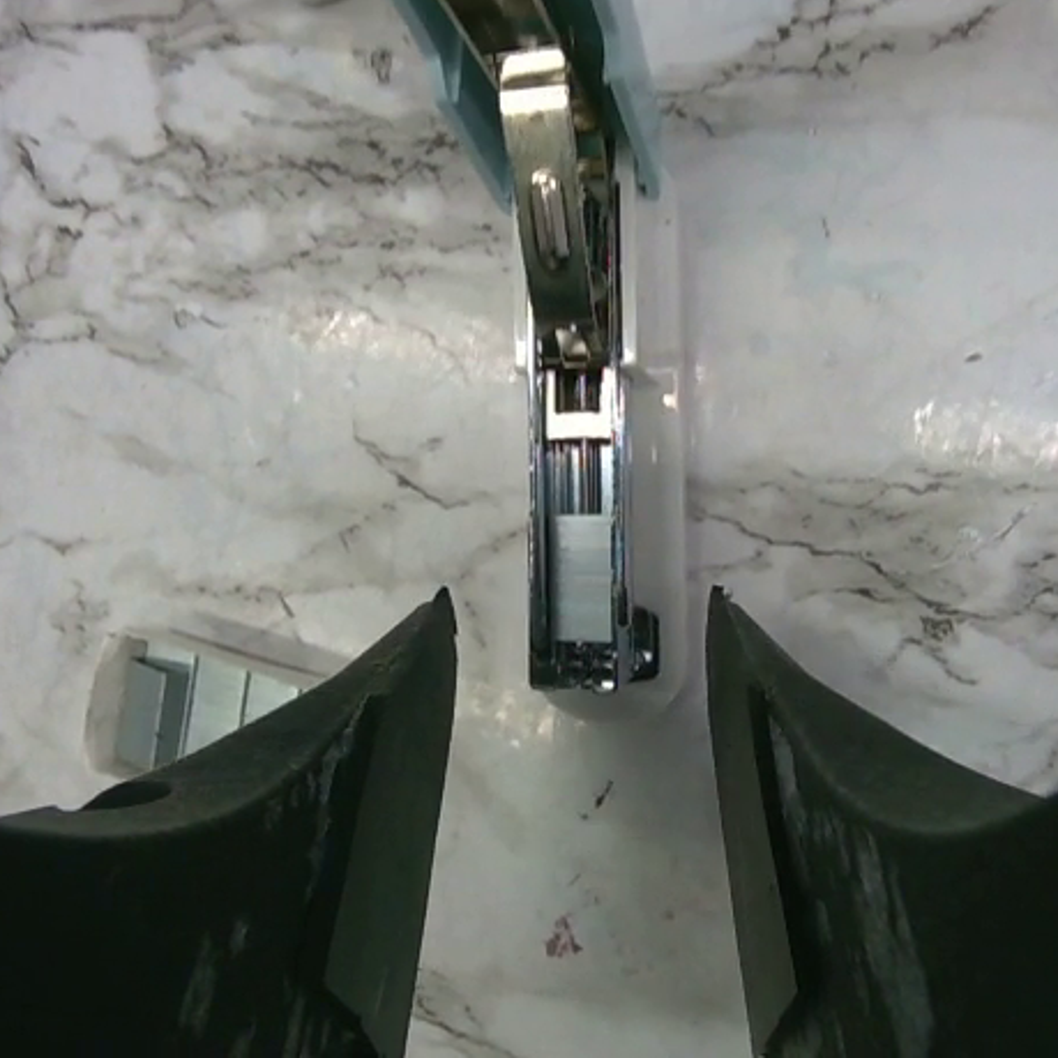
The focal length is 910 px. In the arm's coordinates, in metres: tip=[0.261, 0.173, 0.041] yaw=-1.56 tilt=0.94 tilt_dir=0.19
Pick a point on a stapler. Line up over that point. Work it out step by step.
Stapler: pixel (526, 33)
Going straight down, the gripper lands at: (580, 629)
Gap right in the picture ≈ 0.002 m
Gap up in the picture ≈ 0.083 m
Picture right, in the arm's axes = (cos(yaw), sin(yaw)) = (cos(-1.56), sin(-1.56)) = (0.011, -1.000)
Picture up, in the arm's axes = (-sin(yaw), cos(yaw)) = (1.000, 0.011)
Move = gap right × picture right + gap up × picture up = 0.002 × (0.011, -1.000) + 0.083 × (1.000, 0.011) = (0.083, -0.001) m
Target = tip + move = (0.261, 0.173) + (0.083, -0.001) = (0.344, 0.172) m
Length of the move = √(0.083² + (-0.001)²) = 0.083 m
Lined up before the move (within 0.02 m)? 0.083 ≥ 0.02, so no
